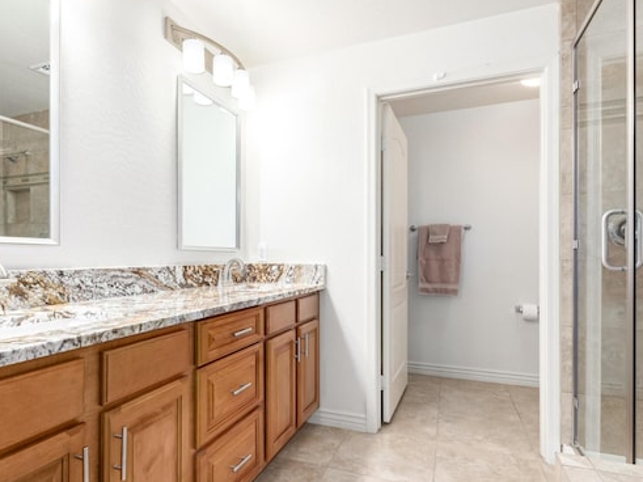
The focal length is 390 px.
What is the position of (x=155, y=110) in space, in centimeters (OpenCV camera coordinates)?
(-80, -62, 182)

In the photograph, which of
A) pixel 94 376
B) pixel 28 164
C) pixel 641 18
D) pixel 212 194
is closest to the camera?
pixel 94 376

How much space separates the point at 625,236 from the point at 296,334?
1.51 m

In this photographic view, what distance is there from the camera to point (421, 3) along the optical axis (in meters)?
2.05

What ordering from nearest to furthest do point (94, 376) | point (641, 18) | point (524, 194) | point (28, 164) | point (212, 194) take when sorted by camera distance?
point (94, 376), point (28, 164), point (641, 18), point (212, 194), point (524, 194)

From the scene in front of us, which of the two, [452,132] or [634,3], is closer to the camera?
[634,3]

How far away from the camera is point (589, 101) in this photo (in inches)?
79.3

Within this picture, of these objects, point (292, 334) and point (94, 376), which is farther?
point (292, 334)

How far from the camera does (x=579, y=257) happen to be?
6.80 ft

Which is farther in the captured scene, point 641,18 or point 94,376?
point 641,18

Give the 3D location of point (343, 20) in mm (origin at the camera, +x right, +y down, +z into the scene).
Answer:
(113, -1202, 2164)

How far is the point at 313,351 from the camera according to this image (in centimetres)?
227

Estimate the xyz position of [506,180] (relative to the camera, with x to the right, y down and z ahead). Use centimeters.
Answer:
(147, -49, 331)

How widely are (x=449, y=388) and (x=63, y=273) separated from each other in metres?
2.80

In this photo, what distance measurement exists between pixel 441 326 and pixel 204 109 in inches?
100

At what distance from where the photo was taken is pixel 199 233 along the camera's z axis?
213cm

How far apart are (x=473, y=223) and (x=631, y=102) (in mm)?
1691

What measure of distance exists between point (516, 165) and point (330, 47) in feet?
5.95

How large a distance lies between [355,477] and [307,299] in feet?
2.85

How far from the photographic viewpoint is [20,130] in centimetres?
123

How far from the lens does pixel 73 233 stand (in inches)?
55.1

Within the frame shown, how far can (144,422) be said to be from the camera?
0.99 m

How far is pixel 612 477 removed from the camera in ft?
3.63
